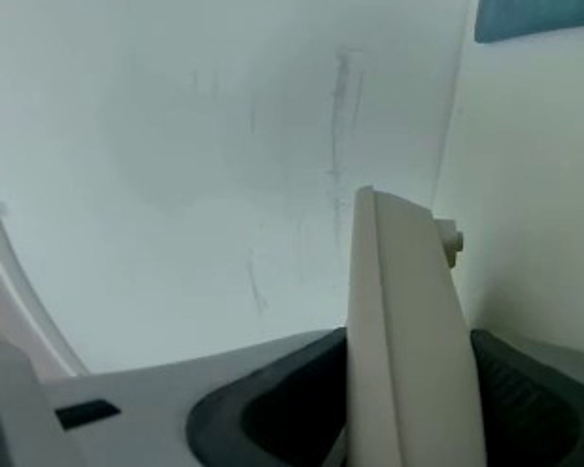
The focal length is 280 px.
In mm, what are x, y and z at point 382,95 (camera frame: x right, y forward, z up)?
(100, 306, 166)

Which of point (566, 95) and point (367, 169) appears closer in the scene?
point (566, 95)

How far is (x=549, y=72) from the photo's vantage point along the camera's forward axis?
0.276ft

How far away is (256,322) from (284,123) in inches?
16.50

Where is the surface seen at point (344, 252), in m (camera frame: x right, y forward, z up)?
(0.081, 0.450, -0.031)

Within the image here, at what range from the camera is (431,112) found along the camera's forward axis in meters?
0.293

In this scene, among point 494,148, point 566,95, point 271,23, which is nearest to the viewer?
point 566,95

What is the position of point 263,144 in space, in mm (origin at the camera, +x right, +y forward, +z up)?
(-43, 401, 121)

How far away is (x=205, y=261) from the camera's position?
0.572 m

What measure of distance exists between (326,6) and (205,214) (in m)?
0.366

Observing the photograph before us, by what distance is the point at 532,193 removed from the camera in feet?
0.356

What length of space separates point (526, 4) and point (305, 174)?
0.337 metres

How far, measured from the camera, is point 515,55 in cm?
11.7

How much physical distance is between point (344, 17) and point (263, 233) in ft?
1.099

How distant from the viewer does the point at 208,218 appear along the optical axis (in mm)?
509

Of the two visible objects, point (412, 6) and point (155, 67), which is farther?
point (155, 67)

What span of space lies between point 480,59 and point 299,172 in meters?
0.275

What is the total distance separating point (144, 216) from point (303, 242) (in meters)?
0.320

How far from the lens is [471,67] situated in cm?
20.7

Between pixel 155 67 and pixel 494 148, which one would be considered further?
pixel 155 67

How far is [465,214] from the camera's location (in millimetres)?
218

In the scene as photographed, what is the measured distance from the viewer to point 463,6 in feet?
0.704

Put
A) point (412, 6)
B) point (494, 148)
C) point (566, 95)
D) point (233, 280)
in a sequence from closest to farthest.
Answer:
point (566, 95)
point (494, 148)
point (412, 6)
point (233, 280)
